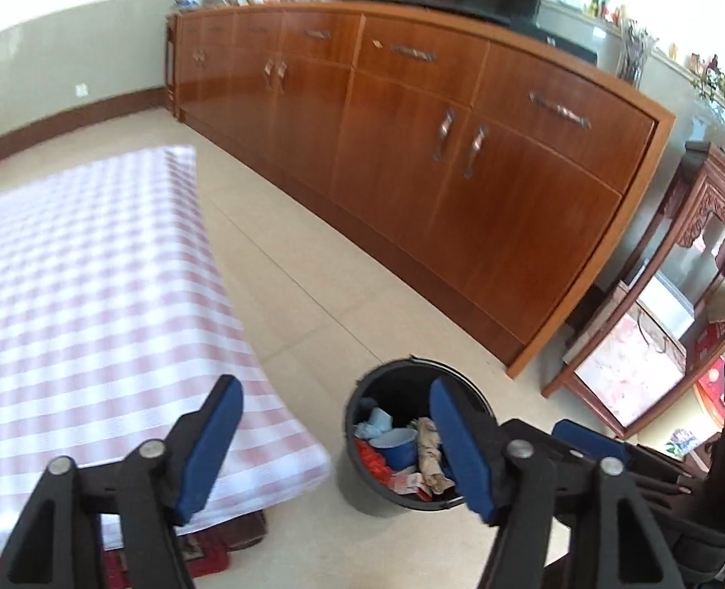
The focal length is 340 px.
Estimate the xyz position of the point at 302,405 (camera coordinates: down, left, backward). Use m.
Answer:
(0.238, 0.126, -0.696)

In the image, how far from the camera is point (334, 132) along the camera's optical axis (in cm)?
97.6

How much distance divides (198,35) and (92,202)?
65.16 inches

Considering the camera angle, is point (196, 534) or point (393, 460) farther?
point (393, 460)

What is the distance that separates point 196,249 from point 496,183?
645 millimetres

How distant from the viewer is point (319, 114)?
38.60 inches

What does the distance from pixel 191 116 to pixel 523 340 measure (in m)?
2.056

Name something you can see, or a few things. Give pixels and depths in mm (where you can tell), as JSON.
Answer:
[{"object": "carved side table", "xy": [711, 176]}, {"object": "blue cup", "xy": [399, 443], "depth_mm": 524}, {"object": "long wooden cabinet", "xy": [427, 136], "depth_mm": 773}, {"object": "black trash bin", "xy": [371, 493]}, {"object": "pink checked cloth", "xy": [53, 315], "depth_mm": 206}, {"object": "beige cloth", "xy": [427, 443], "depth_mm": 532}]

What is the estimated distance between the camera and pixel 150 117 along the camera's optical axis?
1.853 m

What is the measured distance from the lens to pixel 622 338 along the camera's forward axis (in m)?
0.649

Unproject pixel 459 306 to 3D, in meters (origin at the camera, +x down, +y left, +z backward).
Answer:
(0.034, -0.273, -0.929)

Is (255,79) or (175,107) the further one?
(175,107)

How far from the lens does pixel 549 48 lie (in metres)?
0.465

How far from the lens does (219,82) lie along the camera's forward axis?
4.269 feet

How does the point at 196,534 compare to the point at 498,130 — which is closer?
the point at 196,534

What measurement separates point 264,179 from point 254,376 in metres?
1.290

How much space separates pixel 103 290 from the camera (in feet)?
0.788

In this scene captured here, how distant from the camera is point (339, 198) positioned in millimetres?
1089
